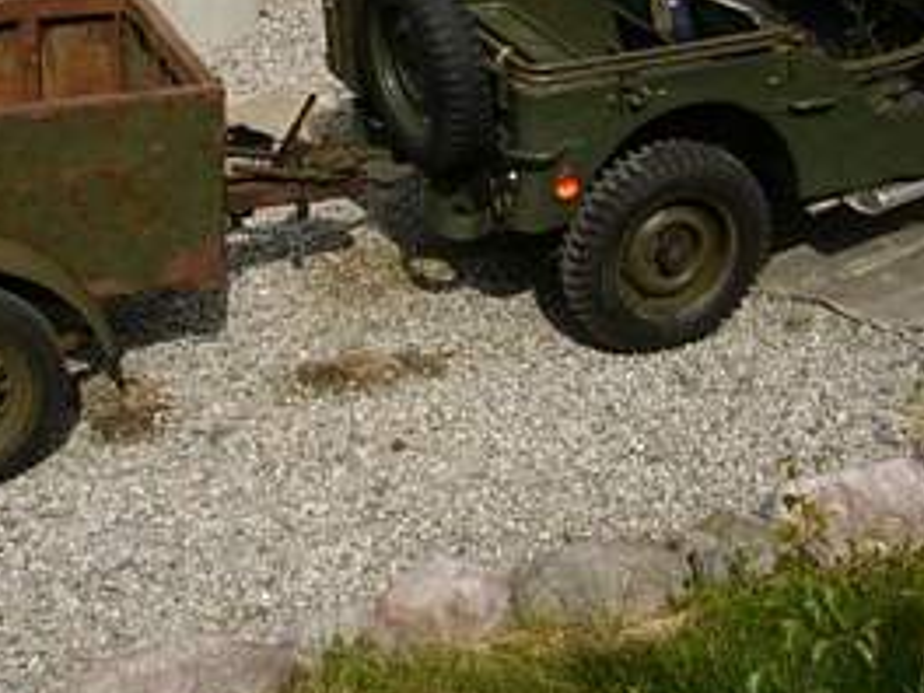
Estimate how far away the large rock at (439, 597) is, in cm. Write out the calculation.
Opposite edges: (372, 607), (509, 598)
Actual size ≈ 37.9 cm
Apparent size = √((509 − 372)² + (607 − 598)²) = 137 px
Focal length ≈ 1860 px
Depth = focal length × actual size / apparent size = 1860 × 37.9 / 137 = 514.6 cm
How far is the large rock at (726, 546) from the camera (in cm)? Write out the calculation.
Opposite edges: (682, 544), (780, 544)
Actual size ≈ 28.2 cm
Apparent size = 780 − 682 = 98 px
Depth = focal length × actual size / apparent size = 1860 × 28.2 / 98 = 535.2 cm
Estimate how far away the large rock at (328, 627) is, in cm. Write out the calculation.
Opposite edges: (292, 641), (372, 608)
Actual size ≈ 23.7 cm
Apparent size = √((372 − 292)² + (641 − 608)²) = 87 px
Depth = focal length × actual size / apparent size = 1860 × 23.7 / 87 = 506.7 cm
